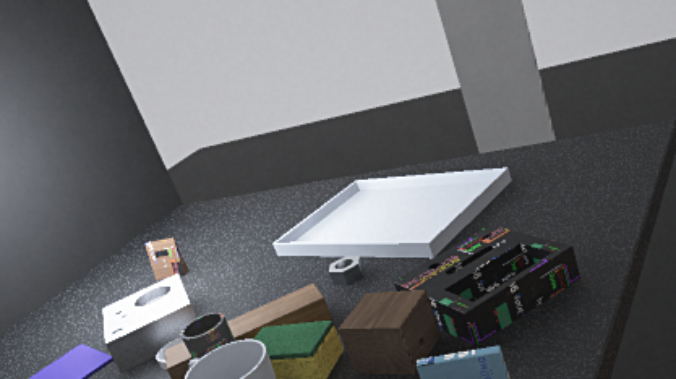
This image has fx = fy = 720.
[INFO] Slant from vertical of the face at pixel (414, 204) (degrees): 90
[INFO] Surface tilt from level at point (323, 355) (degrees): 89
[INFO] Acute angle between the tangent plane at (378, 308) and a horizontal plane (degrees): 0
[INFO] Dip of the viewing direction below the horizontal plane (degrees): 17
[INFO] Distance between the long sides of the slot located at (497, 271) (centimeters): 5
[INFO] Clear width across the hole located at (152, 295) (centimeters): 5
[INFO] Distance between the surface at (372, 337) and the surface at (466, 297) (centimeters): 12
